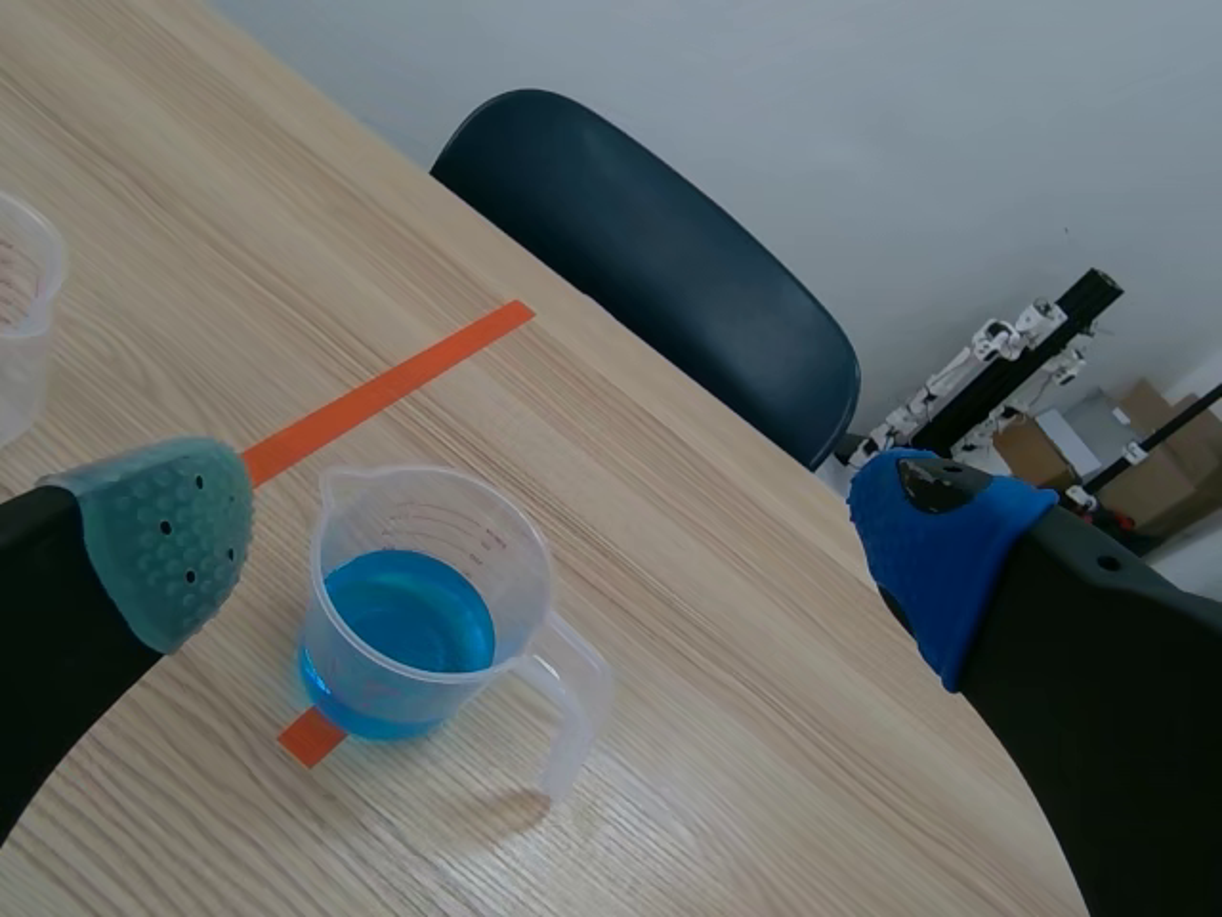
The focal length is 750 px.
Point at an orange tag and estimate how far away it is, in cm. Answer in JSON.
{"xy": [312, 736], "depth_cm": 30.0}
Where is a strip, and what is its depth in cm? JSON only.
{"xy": [319, 428], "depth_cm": 39.9}
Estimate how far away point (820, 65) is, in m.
1.192
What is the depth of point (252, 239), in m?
0.469
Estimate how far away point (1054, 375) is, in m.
1.720
